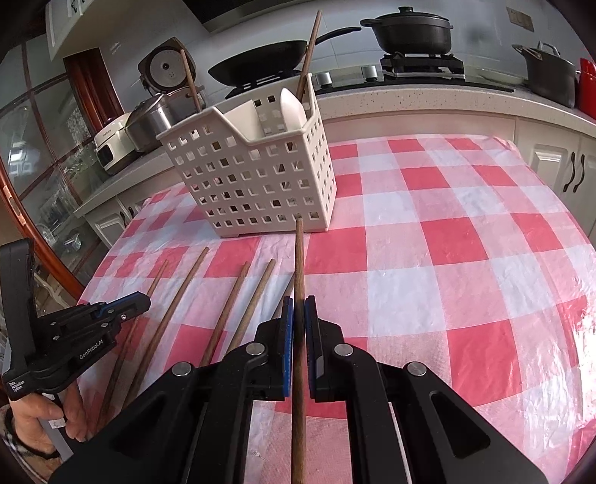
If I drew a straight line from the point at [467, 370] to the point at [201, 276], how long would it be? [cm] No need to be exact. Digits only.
26

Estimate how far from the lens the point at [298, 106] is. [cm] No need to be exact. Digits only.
16

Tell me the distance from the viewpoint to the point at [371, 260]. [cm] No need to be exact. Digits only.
19

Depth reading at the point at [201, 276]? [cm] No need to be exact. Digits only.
24

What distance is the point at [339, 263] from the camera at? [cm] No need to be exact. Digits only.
20

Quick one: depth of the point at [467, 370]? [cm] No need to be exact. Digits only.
10

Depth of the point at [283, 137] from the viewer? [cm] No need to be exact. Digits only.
17

